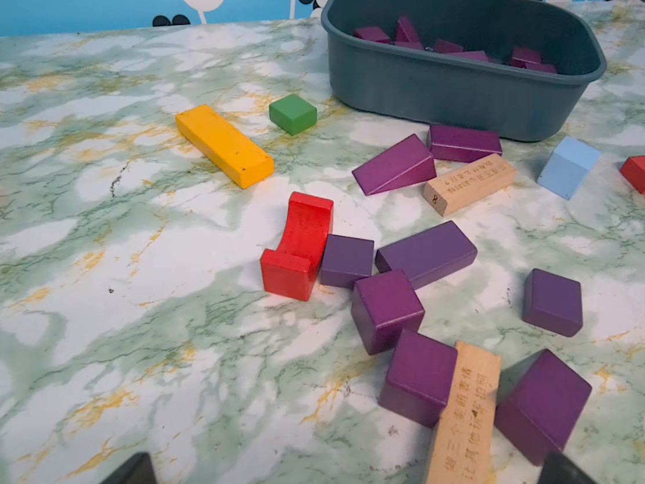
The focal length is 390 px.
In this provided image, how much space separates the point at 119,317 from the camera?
227 millimetres

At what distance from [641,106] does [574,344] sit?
0.328 m

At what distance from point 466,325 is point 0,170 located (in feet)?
1.125

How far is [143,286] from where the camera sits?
0.241m

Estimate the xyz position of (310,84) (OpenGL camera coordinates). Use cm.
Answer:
(-1.0, 15.0, -40.1)

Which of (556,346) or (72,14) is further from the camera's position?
(72,14)

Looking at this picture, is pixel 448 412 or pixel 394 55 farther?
pixel 394 55

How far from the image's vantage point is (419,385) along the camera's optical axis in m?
0.180

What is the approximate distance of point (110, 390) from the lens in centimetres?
20.1

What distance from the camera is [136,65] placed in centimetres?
40.6

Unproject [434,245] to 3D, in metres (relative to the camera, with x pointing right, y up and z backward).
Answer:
(0.074, -0.002, -0.253)

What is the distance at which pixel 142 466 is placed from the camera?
0.092m

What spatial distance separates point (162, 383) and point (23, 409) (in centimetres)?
6.3

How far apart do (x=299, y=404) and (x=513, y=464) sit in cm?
10.9

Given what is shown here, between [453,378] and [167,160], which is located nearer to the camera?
[453,378]

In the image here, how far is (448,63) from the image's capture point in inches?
11.98

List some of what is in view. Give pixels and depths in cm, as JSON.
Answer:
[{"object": "teal-grey plastic storage bin", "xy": [444, 99], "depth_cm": 33.6}]

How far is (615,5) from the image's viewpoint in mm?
609
